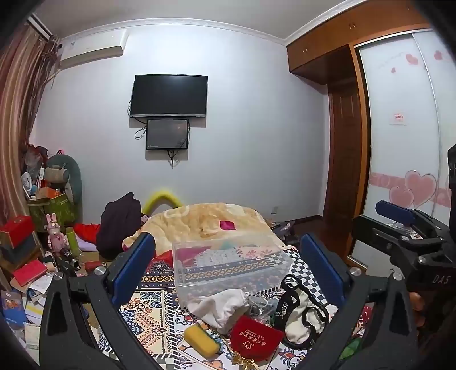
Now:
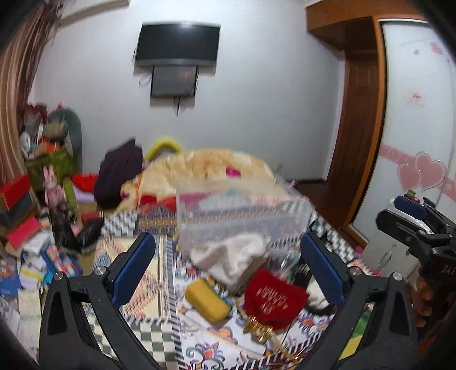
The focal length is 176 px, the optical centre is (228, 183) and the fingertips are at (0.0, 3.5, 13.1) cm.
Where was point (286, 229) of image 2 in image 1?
[272, 278]
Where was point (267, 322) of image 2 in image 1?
[248, 355]
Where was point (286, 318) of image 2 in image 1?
[265, 353]
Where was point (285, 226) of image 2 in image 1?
[271, 276]
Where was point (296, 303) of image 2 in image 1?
[272, 341]
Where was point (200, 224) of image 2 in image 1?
[195, 280]
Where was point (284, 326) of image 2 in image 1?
[264, 358]
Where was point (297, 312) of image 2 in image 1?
[274, 348]
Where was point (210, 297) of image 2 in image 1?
[204, 338]
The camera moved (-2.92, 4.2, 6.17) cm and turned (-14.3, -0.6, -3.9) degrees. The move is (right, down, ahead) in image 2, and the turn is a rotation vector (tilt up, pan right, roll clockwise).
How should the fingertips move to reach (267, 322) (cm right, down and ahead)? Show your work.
Same point in image 1: (248, 355)
Lens distortion: too large to triangulate
Estimated depth ≈ 15.4 cm
Right of the camera ≈ 4.5 cm
Down from the camera ≈ 16.2 cm
Offset = (right, down, depth) - fingertips = (4.5, 16.2, 15.4) - (0.0, 3.5, 13.1) = (4.5, 12.7, 2.3) cm
If I closed now, would that point be between the fingertips? no
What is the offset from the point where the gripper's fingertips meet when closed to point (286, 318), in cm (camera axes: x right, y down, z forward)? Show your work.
Same point in image 1: (265, 353)
Lens distortion: too large to triangulate
Estimated depth ≈ 15.3 cm
Right of the camera ≈ 6.9 cm
Down from the camera ≈ 16.0 cm
Offset = (right, down, depth) - fingertips = (6.9, 16.0, 15.3) - (0.0, 3.5, 13.1) = (6.9, 12.5, 2.2) cm
If I closed now, would that point be between the fingertips? no
